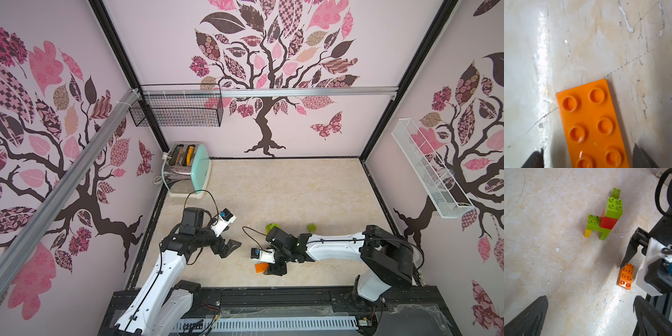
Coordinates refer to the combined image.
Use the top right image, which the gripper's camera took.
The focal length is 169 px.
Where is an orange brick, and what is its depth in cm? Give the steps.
Pixel: (596, 146)
Edges: (568, 152), (622, 139)
Apparent size = √((622 - 568)² + (152 - 139)²) = 56 px
True size ≈ 3.1 cm
Distance from the camera = focal length × true size / apparent size = 169 × 3.1 / 56 = 9.4 cm
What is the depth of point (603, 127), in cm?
9.6
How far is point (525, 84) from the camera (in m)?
0.114
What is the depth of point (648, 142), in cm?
10.2
